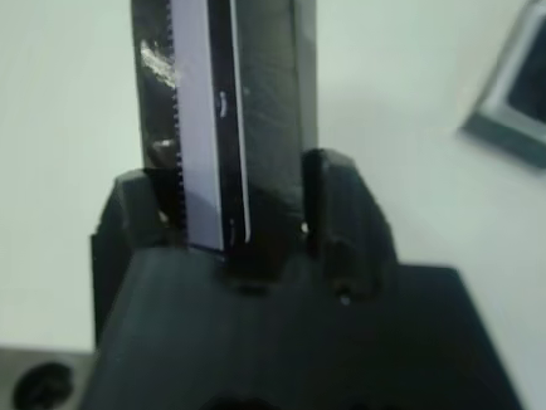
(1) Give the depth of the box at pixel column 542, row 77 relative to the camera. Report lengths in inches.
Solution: 7.9 inches.
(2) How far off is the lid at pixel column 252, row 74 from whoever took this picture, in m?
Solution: That's 0.098 meters.
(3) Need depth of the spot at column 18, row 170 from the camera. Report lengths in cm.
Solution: Somewhere near 20.7 centimeters.
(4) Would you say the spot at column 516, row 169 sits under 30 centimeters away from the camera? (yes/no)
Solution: yes
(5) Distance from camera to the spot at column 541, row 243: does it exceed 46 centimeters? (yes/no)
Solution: no
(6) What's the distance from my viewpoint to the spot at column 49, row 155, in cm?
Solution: 21.0 centimeters or so.
